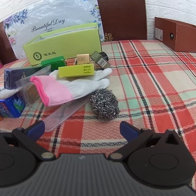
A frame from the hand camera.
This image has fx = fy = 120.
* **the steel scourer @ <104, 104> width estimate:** 0.04 metres
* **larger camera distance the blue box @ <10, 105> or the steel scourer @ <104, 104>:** The blue box
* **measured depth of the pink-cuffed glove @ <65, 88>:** 0.20 metres
